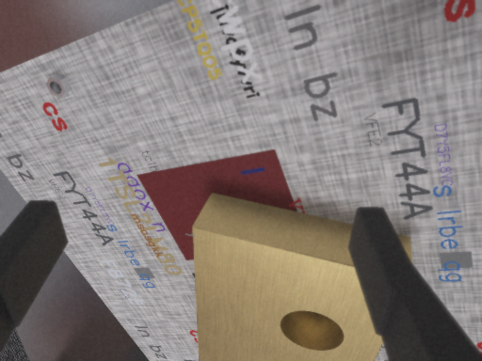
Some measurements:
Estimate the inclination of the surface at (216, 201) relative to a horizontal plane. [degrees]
approx. 90°

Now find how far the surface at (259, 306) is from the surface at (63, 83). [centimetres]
approx. 15 cm

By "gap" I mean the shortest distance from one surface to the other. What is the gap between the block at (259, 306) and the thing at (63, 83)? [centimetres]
approx. 9 cm

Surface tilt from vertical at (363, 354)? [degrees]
approx. 90°

